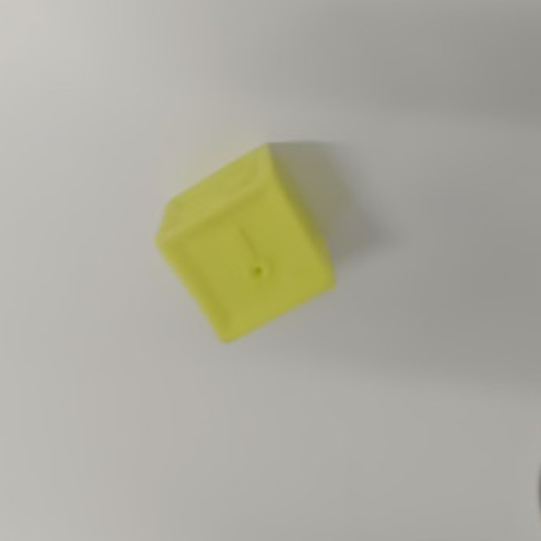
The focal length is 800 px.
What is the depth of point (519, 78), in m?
0.346
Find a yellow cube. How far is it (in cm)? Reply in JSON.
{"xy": [241, 241], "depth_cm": 31.3}
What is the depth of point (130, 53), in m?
0.342
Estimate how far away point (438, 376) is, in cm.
38.7
